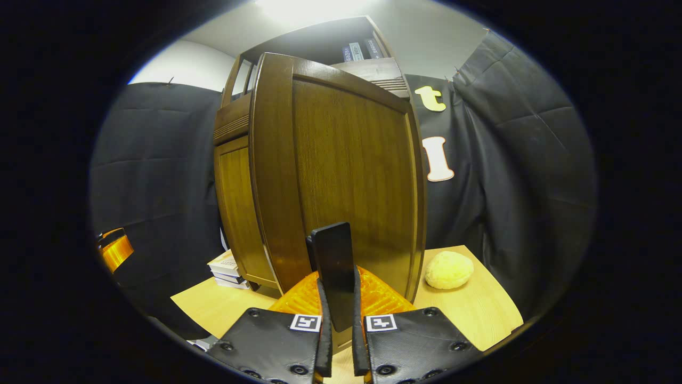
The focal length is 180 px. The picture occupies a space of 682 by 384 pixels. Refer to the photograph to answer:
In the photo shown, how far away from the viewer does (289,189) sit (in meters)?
0.15

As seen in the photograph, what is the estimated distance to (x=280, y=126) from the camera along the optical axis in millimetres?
141

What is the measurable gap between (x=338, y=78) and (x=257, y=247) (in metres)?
0.49

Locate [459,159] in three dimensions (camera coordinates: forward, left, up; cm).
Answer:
(92.3, -77.0, 27.6)

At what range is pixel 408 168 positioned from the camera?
0.28 metres

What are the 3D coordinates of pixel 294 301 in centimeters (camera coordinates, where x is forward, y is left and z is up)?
(8.8, 3.1, -7.6)

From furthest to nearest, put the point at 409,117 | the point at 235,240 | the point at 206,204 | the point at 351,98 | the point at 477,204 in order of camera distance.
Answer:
the point at 206,204 > the point at 477,204 > the point at 235,240 > the point at 409,117 > the point at 351,98

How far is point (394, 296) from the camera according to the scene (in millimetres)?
90

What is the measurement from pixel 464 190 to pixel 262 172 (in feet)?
3.82

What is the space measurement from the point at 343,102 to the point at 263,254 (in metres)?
0.46

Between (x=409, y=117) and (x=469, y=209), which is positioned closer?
(x=409, y=117)

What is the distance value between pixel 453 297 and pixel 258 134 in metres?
0.67

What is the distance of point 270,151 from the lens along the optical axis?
137 mm

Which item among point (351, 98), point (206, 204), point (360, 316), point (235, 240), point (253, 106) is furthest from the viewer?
point (206, 204)

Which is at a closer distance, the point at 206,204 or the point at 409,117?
the point at 409,117

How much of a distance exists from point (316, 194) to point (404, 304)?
0.14 metres

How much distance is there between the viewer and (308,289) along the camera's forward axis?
103mm

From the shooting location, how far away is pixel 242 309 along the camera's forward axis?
1.287ft

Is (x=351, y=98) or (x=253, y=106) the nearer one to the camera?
(x=253, y=106)

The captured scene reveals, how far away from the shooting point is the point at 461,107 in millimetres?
863

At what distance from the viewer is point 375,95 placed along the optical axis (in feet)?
0.70

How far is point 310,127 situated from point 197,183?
1.25m

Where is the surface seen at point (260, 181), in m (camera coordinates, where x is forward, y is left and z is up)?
(0.132, 0.069, 0.014)
